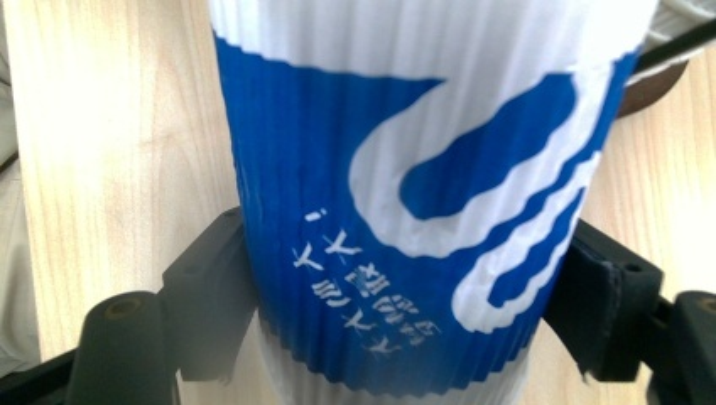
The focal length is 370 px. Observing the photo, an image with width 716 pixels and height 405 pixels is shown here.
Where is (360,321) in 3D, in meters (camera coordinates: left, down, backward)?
(0.000, 0.018, -0.056)

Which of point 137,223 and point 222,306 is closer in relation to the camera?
point 222,306

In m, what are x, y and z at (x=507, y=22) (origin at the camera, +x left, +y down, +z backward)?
(-0.015, -0.018, -0.036)

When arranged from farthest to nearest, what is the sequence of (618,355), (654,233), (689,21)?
(654,233) → (689,21) → (618,355)

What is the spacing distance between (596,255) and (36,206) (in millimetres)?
220

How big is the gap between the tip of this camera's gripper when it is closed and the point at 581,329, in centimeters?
5.8

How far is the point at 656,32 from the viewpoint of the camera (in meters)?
0.13

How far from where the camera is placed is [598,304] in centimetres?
6.2

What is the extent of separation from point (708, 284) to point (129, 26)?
327mm

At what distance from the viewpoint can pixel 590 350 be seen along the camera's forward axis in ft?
0.22

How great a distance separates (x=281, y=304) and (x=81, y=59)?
0.599 feet

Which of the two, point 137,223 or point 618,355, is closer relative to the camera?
point 618,355

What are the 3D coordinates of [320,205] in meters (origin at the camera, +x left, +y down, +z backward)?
(0.005, 0.000, -0.049)

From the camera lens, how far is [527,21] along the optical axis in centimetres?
3.6

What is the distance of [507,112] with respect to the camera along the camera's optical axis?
0.134 ft

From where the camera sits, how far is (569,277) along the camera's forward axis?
0.07m

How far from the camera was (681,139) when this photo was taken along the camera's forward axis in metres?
0.20

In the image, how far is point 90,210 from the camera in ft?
0.56

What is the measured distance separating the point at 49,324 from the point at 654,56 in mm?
274

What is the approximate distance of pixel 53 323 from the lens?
0.17 metres

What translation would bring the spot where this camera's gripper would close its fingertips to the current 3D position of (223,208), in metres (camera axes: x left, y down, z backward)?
(0.073, -0.003, -0.064)

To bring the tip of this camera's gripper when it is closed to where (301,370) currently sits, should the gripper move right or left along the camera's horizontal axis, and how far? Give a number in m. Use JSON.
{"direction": "left", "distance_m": 0.019}

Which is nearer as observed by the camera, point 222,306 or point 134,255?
point 222,306

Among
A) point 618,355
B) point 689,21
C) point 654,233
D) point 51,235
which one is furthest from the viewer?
point 654,233

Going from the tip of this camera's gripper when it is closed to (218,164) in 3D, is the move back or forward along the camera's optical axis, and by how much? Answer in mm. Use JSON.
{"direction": "forward", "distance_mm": 64}

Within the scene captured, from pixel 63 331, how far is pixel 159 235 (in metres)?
0.06

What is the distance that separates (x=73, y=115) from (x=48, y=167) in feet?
0.09
